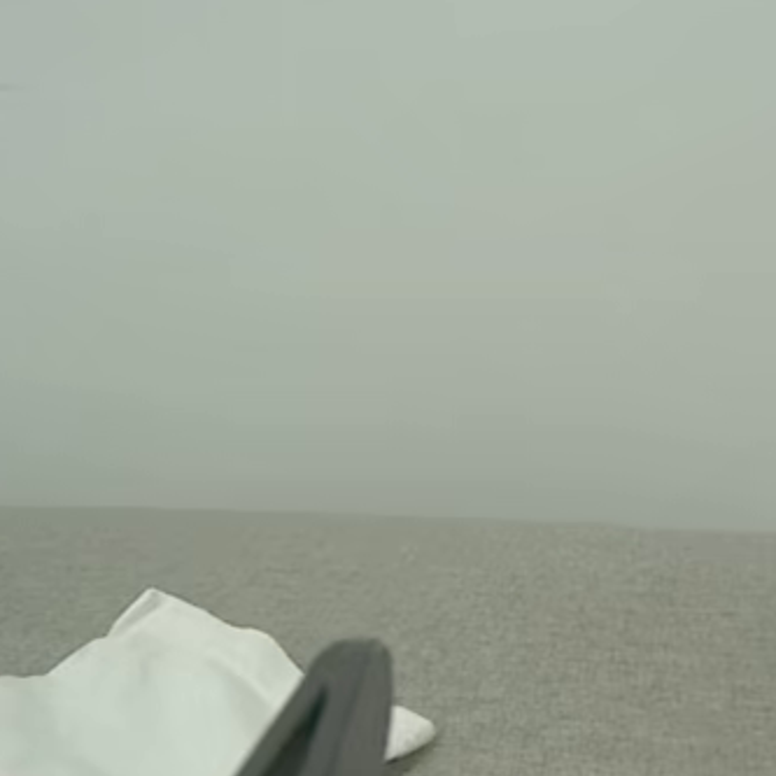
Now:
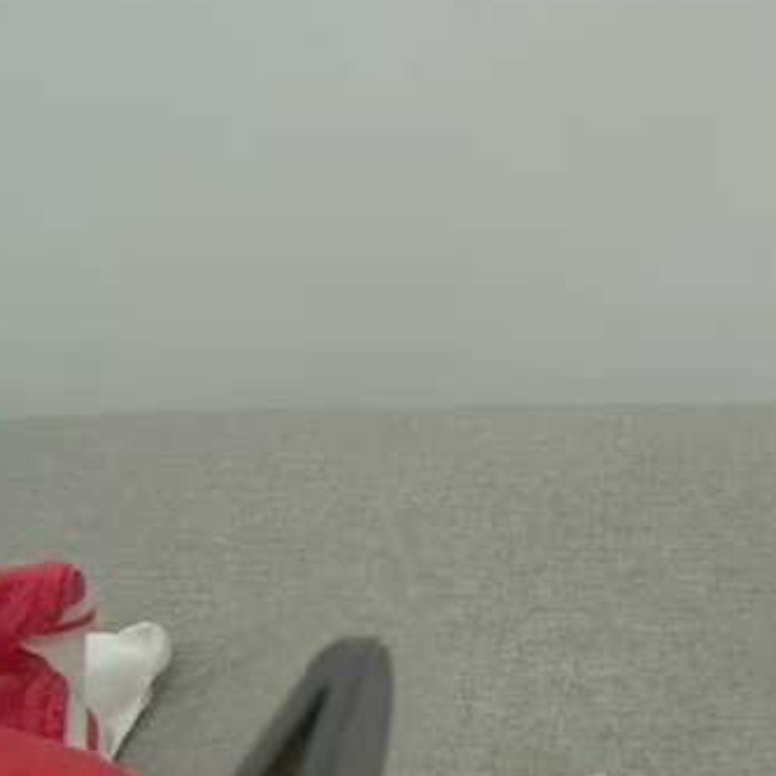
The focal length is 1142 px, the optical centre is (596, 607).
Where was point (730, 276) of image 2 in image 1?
[747, 412]
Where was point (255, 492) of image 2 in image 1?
[292, 592]
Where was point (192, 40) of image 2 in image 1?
[257, 170]
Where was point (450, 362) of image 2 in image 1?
[476, 478]
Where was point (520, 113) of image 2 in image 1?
[559, 253]
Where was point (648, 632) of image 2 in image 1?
[666, 744]
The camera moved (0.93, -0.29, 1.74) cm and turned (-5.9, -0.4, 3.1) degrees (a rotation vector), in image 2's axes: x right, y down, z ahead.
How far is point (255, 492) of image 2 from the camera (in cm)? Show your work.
In image 1: (292, 592)
Lens distortion: small
With the camera's turn undone = (292, 592) rotated by (5.9, 0.4, -3.1) degrees = (295, 490)
Parallax in x = 295 - 255 = 40 px
Pixels from centre = 295 - 596 = -301 px
Depth = (focal length * move right - pixels from centre * move ahead) / parallax = (1142 * 0.93 - (-301) * 1.74) / 40 = (1062.06 - (-523.74)) / 40 = 1585.8 / 40 = 39.6 cm
